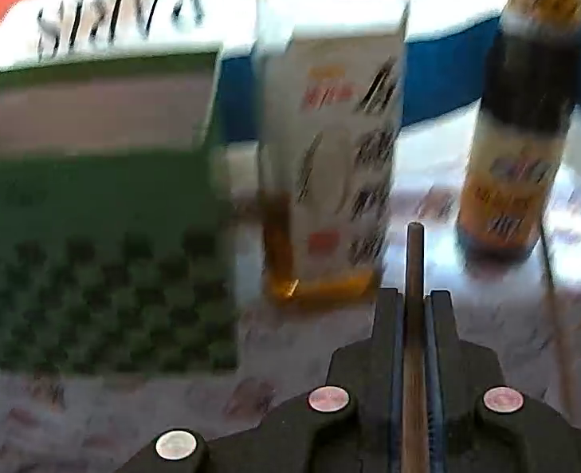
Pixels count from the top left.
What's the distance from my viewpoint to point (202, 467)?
73 millimetres

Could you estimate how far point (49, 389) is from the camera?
273 millimetres

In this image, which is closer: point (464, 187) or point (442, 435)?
Point (442, 435)

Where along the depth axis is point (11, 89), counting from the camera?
271 millimetres

